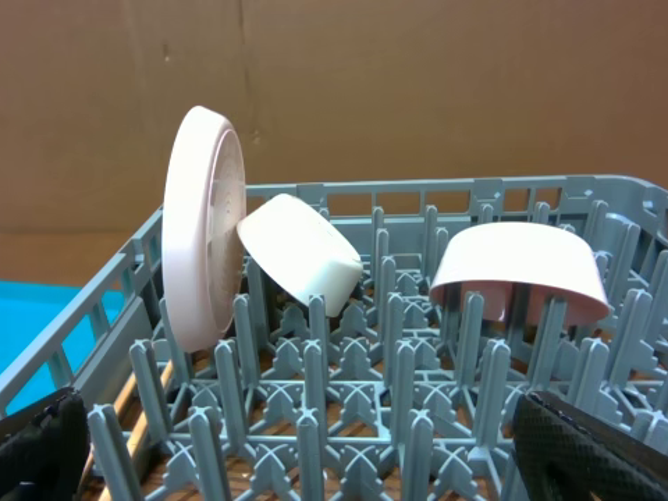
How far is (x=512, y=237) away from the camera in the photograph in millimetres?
311

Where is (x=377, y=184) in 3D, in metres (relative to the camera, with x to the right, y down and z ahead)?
(0.045, -0.070, 0.485)

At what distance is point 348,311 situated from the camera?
0.401 metres

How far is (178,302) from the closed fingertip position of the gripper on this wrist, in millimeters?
201

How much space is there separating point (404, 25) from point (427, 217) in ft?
0.791

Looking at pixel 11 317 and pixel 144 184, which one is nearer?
pixel 11 317

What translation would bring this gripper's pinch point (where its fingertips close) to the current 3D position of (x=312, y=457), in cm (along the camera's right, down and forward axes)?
(-0.4, 6.8, 12.8)

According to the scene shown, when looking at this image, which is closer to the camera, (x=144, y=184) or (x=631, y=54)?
(x=631, y=54)

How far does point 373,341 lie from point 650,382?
202 millimetres

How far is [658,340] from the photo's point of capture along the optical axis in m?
0.385

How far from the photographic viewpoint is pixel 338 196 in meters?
0.504

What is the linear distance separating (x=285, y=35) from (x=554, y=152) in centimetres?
36.6

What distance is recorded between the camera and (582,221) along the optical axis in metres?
0.506

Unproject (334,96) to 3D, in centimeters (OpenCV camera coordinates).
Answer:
(0.0, -19.3, 56.6)

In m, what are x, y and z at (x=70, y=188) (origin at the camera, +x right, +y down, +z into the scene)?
(-0.386, -0.091, 0.631)

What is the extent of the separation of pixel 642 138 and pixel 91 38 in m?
0.698

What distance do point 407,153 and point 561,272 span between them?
341mm

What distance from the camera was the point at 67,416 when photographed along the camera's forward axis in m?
0.084

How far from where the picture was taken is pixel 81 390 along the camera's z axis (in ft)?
0.926

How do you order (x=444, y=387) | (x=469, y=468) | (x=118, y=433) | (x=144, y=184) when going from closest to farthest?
1. (x=118, y=433)
2. (x=469, y=468)
3. (x=444, y=387)
4. (x=144, y=184)

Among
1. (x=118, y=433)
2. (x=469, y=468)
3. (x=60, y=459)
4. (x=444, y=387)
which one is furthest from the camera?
(x=444, y=387)

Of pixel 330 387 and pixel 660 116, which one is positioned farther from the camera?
pixel 660 116

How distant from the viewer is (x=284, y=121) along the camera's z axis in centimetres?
58.0

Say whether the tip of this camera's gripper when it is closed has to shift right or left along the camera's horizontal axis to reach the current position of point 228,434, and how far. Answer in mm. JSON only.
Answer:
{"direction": "left", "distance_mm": 62}

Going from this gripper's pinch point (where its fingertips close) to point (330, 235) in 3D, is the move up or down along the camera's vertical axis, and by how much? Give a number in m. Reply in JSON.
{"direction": "up", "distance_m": 0.047}

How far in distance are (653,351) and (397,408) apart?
0.799 ft

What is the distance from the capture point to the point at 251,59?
0.549m
